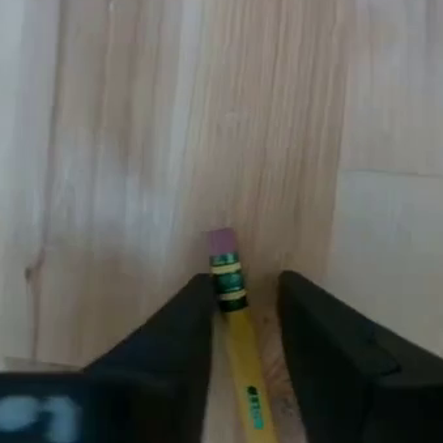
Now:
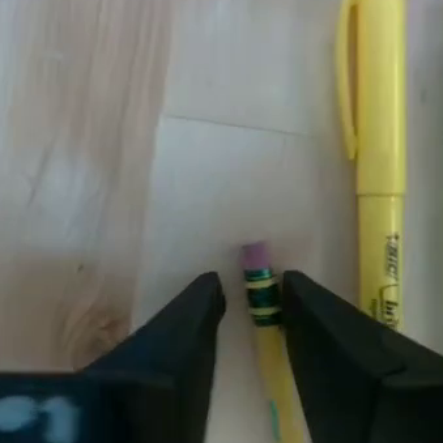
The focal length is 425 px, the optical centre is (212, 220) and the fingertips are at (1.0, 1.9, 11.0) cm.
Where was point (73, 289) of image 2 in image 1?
[261, 342]
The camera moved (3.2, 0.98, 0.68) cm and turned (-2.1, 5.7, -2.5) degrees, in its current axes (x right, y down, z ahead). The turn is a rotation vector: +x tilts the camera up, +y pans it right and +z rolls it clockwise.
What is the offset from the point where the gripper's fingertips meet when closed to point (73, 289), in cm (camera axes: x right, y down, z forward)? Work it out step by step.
Match in image 1: (261, 342)
Lens distortion: small
Without the rotation = (261, 342) rotated by (2.1, -5.7, 2.5) degrees = (213, 326)
Shift in x = 213 - 73 = 140 px
Pixels from centre = 213 - 212 = 1 px
Depth = (focal length · move right - pixels from centre · move ahead) / shift = (425 · 3.2 - 1 · 0.68) / 140 = (1360 - 0.68) / 140 = 1359.32 / 140 = 9.7 cm
Right of the camera = (x - centre x) · depth / focal length = (73 - 212) · 9.7 / 425 = -3.2 cm
Down from the camera = (y - centre y) · depth / focal length = (289 - 220) · 9.7 / 425 = 1.6 cm
Offset = (right, down, depth) - fingertips = (-3.2, 1.6, 9.7) - (1.0, 1.9, 11.0) = (-4.2, -0.3, -1.3) cm
Between the fingers? maybe
